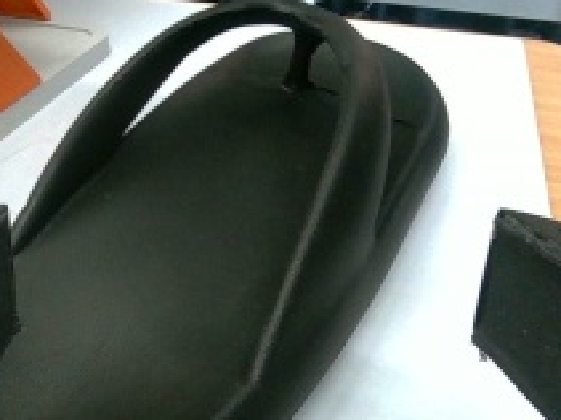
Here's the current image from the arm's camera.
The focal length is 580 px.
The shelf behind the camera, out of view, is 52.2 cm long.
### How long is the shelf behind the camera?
The shelf is 52.2 cm long.

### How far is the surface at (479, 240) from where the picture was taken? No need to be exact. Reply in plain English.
Roughly 22 cm.

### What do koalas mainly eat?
Eucalyptus leaves.

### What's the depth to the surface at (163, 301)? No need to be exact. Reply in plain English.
About 16 cm from the camera.

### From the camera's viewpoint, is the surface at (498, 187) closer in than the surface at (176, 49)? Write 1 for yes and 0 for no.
0

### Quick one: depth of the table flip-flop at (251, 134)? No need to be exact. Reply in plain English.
Estimated at 23 cm.

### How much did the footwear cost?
Can't tell from the photo.

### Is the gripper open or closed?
The gripper is open.

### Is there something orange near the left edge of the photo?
Yes, there is something orange in the upper left.

